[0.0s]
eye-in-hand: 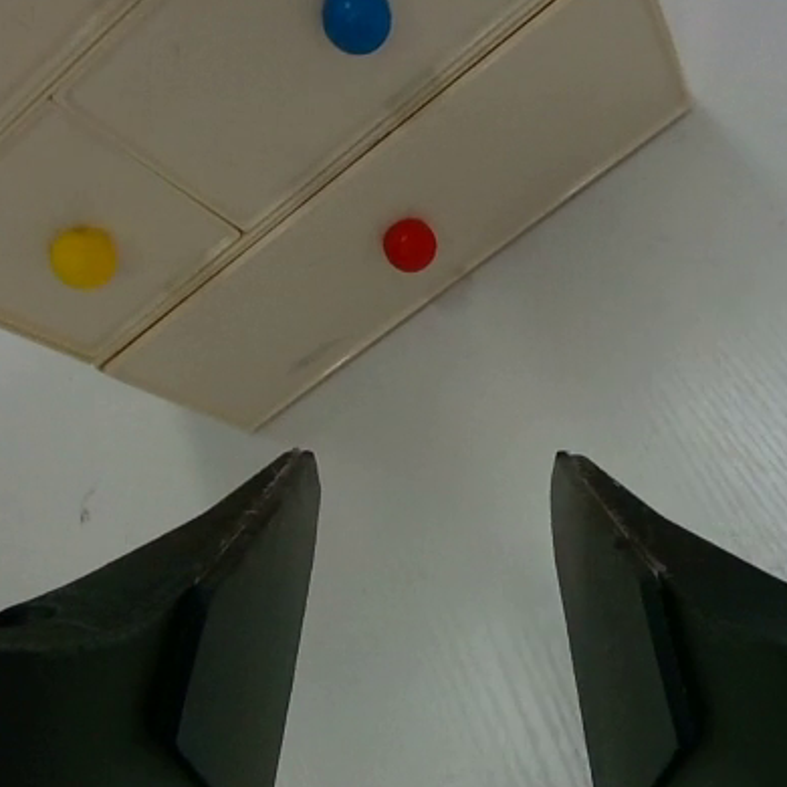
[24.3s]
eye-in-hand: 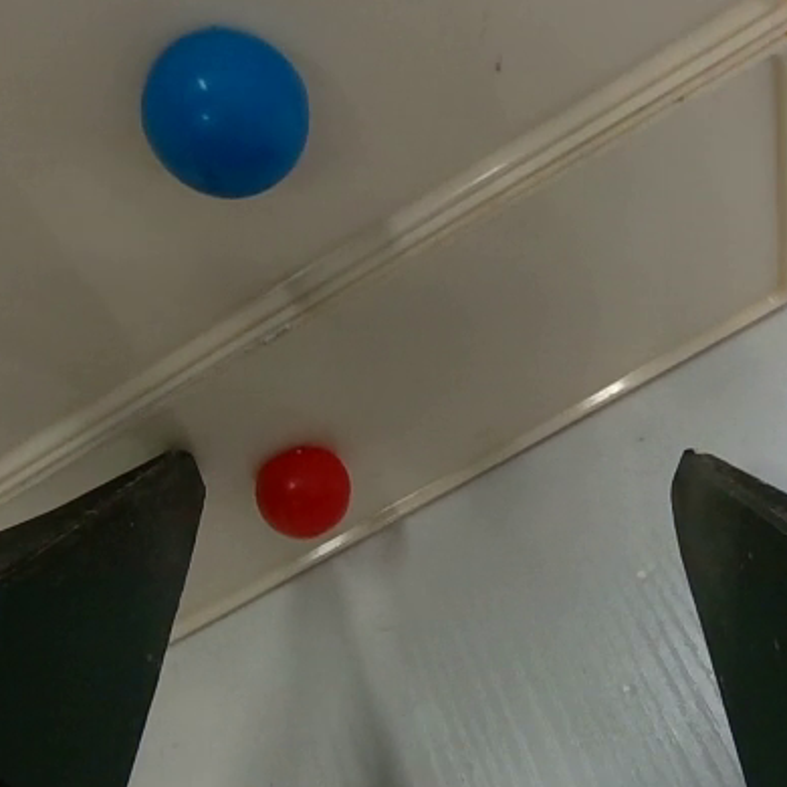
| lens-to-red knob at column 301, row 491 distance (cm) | 15 |
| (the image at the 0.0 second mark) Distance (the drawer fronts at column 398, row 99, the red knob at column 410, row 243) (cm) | 5 |
